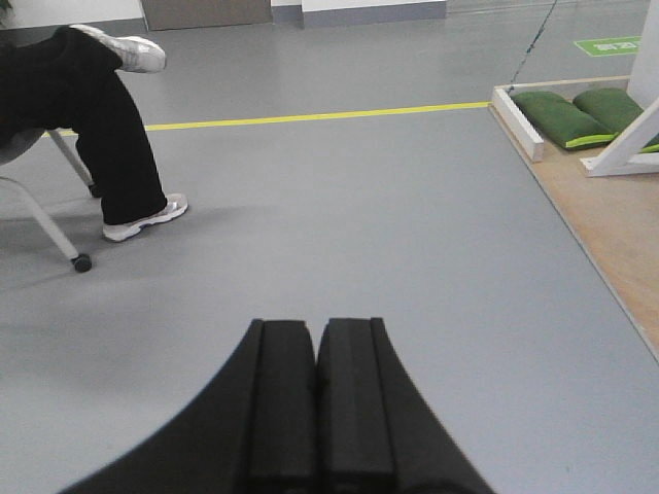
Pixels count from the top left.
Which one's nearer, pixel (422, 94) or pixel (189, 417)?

pixel (189, 417)

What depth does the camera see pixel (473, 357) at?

4.0 ft

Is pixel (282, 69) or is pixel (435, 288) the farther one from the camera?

pixel (282, 69)

